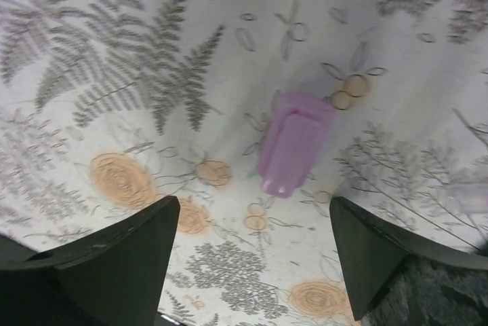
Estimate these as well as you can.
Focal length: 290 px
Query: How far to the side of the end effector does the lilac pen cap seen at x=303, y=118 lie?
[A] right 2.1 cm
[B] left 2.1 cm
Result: A
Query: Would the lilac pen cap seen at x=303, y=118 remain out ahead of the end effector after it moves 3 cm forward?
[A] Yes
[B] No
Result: B
